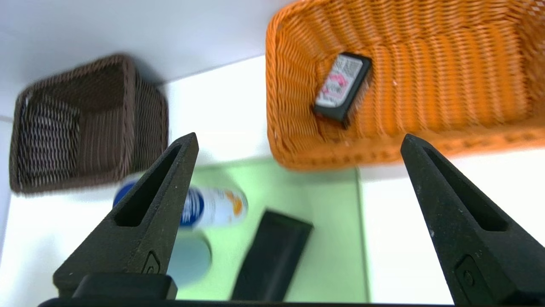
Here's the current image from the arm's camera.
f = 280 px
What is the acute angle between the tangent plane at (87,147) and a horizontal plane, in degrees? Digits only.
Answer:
1
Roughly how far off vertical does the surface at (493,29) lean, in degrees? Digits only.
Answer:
81
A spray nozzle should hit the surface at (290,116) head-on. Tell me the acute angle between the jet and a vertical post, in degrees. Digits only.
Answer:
73
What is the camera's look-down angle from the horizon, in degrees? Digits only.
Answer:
64
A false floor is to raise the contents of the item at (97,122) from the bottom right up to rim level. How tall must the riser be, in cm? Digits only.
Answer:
9.5
